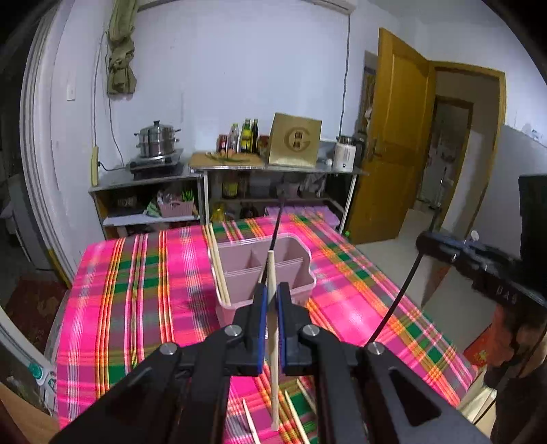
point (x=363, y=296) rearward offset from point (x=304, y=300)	0.1 m
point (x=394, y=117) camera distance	1.2 m
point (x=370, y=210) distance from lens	1.7 m
